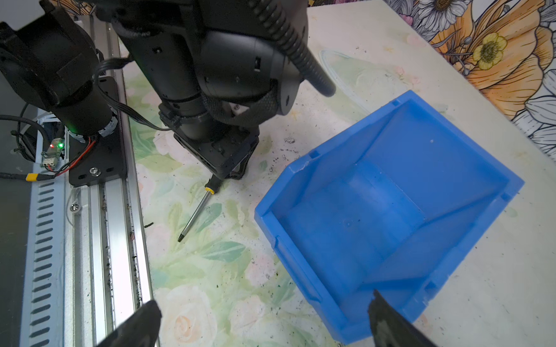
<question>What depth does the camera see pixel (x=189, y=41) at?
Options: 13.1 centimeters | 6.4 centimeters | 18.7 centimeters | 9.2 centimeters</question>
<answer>13.1 centimeters</answer>
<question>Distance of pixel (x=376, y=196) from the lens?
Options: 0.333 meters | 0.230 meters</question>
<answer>0.333 meters</answer>
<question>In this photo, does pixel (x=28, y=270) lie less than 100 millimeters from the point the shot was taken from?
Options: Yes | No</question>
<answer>No</answer>
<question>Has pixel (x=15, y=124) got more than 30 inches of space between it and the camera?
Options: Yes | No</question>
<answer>No</answer>
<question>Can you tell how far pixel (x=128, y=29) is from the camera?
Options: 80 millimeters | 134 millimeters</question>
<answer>134 millimeters</answer>
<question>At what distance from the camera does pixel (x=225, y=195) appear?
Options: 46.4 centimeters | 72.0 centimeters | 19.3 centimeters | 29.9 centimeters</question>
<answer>29.9 centimeters</answer>
